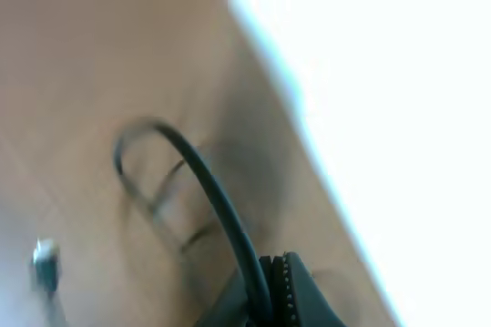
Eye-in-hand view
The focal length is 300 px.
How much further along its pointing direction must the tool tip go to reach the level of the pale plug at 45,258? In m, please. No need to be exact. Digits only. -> 0.13
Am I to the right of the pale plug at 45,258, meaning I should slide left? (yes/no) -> yes
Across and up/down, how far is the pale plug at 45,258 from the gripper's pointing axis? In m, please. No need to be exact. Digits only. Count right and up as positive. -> (-0.21, -0.12)
